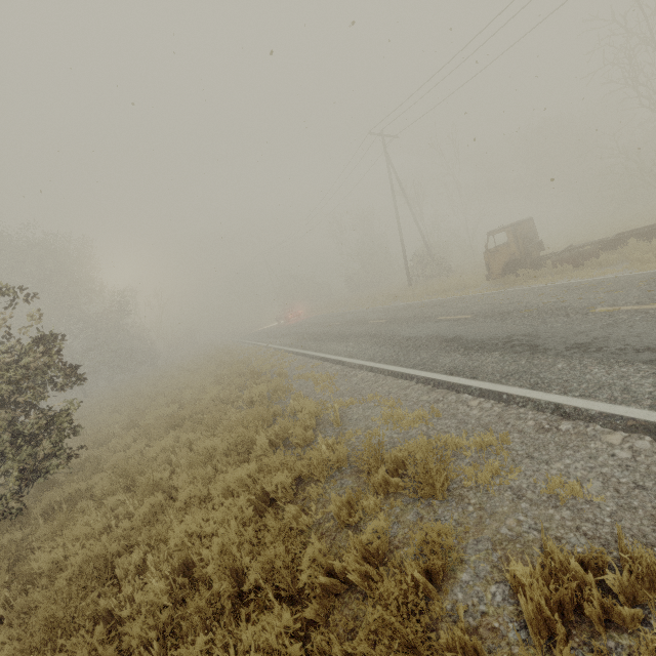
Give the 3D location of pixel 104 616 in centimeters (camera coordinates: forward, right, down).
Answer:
(380, -259, 334)

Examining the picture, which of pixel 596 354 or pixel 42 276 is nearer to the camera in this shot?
pixel 596 354

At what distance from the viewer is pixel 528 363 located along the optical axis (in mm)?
5898

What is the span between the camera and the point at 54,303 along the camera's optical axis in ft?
82.0

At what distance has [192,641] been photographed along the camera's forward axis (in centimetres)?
309

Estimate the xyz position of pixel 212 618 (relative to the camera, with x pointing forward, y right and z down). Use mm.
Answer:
(3186, -1120, 2822)

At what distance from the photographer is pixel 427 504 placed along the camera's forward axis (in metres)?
3.76

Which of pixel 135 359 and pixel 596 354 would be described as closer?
pixel 596 354

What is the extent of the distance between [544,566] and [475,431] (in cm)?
223

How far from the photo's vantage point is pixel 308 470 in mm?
4734

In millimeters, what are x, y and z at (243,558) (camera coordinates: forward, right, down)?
(3562, -918, 2499)

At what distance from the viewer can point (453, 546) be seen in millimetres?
3137

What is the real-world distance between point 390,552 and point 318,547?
735 millimetres

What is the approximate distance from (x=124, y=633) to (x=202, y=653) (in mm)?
1546

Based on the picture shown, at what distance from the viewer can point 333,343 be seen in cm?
1423

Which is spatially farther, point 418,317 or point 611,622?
point 418,317

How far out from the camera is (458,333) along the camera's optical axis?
9.02 metres

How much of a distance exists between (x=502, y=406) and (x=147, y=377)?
95.6 feet

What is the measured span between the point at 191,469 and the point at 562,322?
327 inches

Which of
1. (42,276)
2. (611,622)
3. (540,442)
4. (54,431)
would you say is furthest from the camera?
(42,276)

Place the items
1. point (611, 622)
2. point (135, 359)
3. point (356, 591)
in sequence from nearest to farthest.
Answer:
point (611, 622), point (356, 591), point (135, 359)

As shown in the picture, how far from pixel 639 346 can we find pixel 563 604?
453cm
